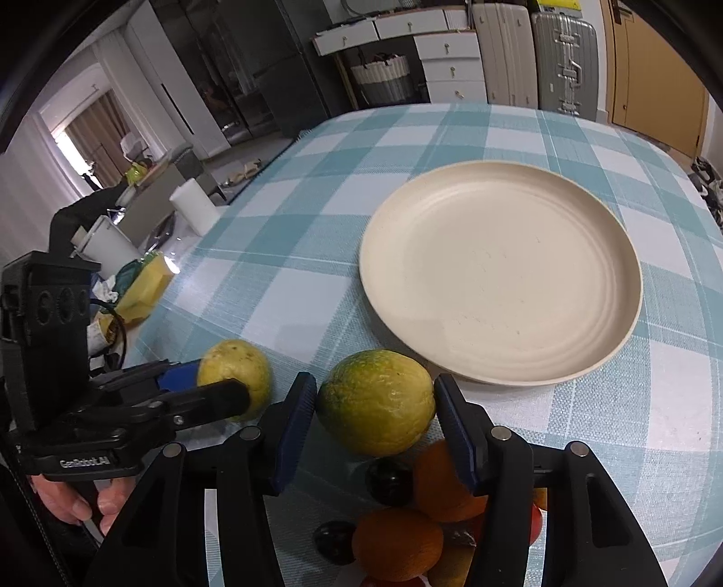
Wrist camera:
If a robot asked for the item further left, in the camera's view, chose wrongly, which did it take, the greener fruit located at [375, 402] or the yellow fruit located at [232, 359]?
the greener fruit

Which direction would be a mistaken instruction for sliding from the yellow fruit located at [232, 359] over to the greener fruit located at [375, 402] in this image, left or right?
left

